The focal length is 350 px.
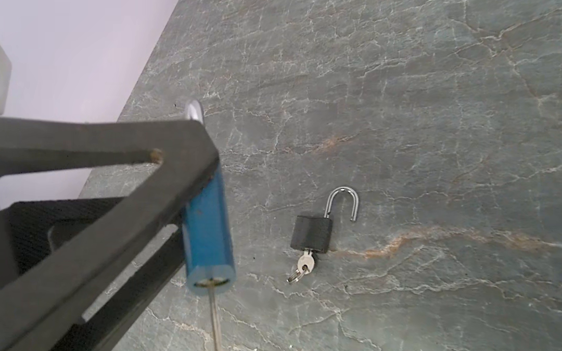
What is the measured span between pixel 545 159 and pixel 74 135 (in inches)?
11.58

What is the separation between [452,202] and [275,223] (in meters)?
0.15

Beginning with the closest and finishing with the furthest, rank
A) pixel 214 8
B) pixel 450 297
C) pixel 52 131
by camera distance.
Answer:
pixel 52 131 → pixel 450 297 → pixel 214 8

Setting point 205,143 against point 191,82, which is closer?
point 205,143

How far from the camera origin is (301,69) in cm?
42.1

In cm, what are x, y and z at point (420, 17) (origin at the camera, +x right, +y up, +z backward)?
(12.9, 14.0, -37.2)

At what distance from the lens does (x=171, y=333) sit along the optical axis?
1.143 feet

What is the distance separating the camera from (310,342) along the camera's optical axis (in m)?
0.28

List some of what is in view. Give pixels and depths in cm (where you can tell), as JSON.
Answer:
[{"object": "key", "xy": [216, 326]}, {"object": "black padlock", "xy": [313, 233], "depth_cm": 31.1}, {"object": "table", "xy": [479, 115], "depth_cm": 30.4}]

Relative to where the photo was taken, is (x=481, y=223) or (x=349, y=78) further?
(x=349, y=78)

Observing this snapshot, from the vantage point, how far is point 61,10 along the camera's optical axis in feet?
1.79

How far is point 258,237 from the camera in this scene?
0.35 m

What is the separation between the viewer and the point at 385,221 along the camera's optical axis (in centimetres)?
30.0

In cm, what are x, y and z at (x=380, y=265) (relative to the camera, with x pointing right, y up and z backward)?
(7.5, -6.7, -28.7)

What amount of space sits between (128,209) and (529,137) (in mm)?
291

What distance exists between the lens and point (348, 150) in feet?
1.13

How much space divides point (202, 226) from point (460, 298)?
22.2 cm

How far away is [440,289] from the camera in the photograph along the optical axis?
26.2cm
